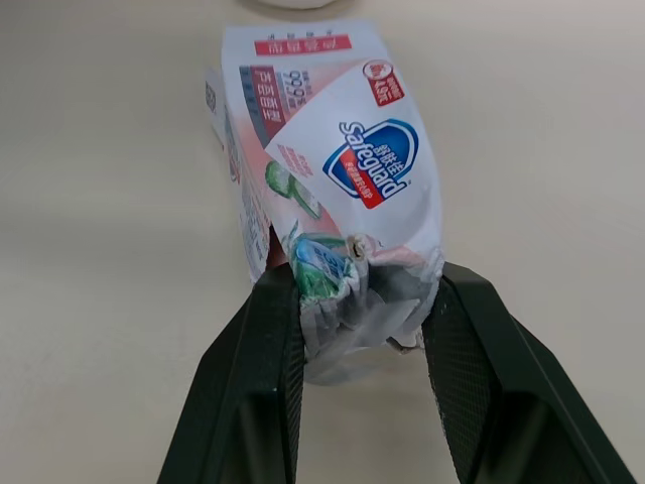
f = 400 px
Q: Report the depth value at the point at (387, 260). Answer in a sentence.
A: The depth is 7.7cm.
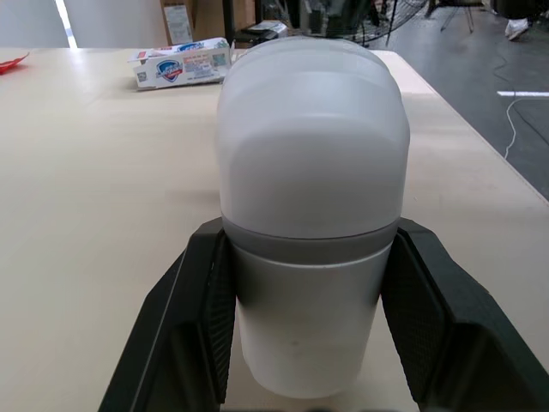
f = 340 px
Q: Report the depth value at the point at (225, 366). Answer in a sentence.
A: The depth is 7.2cm.
